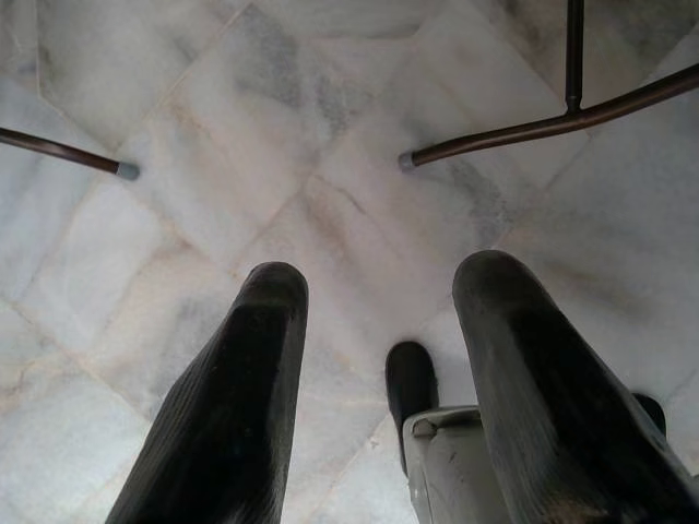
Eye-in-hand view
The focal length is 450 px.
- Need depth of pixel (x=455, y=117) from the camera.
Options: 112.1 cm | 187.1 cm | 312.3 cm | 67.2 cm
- 67.2 cm
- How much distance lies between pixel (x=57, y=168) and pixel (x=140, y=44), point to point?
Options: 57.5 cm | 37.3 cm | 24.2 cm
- 24.2 cm
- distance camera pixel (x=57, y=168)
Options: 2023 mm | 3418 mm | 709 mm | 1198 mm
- 709 mm
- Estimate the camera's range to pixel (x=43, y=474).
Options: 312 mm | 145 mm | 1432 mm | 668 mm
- 668 mm
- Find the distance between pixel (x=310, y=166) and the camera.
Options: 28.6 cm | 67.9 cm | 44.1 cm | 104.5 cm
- 67.9 cm
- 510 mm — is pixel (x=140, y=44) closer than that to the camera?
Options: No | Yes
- No
